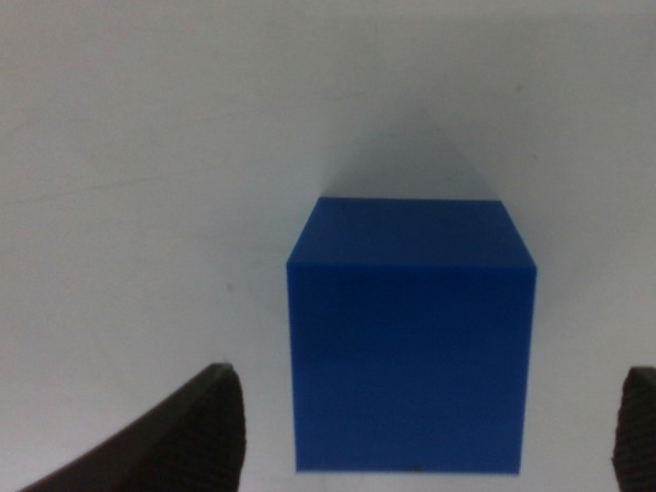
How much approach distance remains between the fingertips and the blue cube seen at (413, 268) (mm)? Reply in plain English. Moving straight along its axis, the tool tip reaches the level of the blue cube seen at (413, 268) after 20 mm.
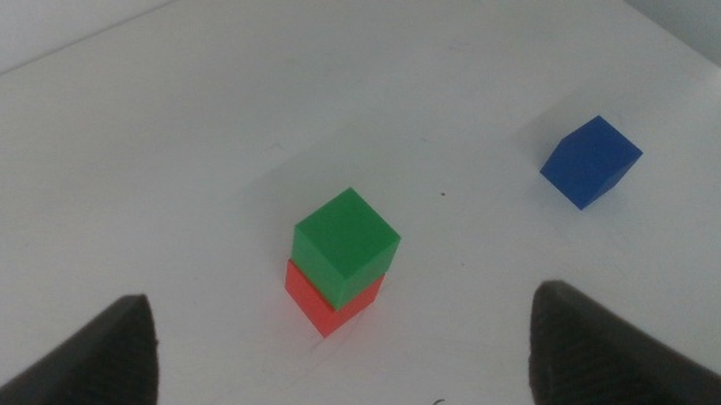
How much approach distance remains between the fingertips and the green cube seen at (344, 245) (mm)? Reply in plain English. Moving straight along its axis, the tool tip reaches the level of the green cube seen at (344, 245) after 250 mm.
